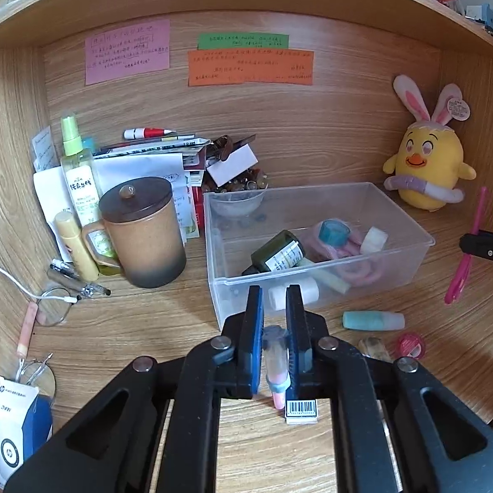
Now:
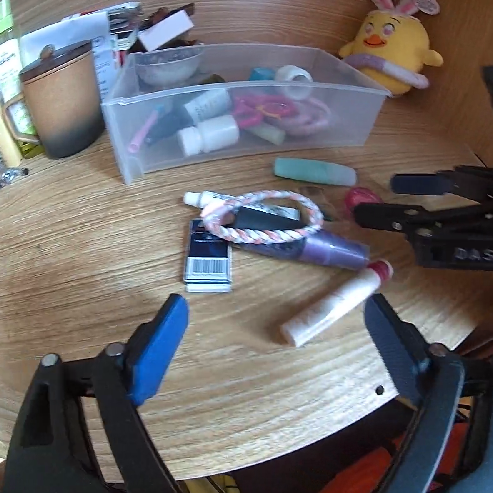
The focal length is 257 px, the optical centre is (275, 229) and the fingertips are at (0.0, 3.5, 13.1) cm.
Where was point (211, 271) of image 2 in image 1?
[304, 410]
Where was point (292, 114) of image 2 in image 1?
[356, 269]
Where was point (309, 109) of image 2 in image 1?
[369, 263]
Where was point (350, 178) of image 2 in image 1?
[400, 323]
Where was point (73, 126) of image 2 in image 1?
[160, 267]
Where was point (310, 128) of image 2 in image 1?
[369, 280]
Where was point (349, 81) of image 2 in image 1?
[400, 223]
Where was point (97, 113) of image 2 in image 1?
[181, 253]
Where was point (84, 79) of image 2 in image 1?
[169, 226]
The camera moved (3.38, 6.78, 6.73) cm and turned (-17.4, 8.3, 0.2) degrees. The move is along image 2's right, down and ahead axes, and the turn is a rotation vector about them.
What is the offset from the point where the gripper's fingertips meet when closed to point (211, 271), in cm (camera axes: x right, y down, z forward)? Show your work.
In image 1: (304, 410)
Lens distortion: too large to triangulate
Estimated depth ~ 14.6 cm
Right of the camera = (x - centre x) * depth / focal length = (211 - 275) * 14.6 / 257 = -3.6 cm
Down from the camera = (y - centre y) * depth / focal length = (271 - 229) * 14.6 / 257 = 2.4 cm
Offset = (right, down, depth) - fingertips = (-3.6, 2.4, 14.6) - (0.0, 3.5, 13.1) = (-3.6, -1.1, 1.5) cm
Between the fingers? no
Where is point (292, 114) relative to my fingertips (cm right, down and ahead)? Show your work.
In image 1: (356, 269)
Lens distortion: too large to triangulate
Estimated depth ~ 20.5 cm
Right of the camera ~ 1.4 cm
Down from the camera ~ -9.9 cm
Offset = (right, down, depth) - fingertips = (1.4, -9.9, 20.5) - (0.0, 3.5, 13.1) = (1.4, -13.4, 7.4) cm
Between the fingers? no
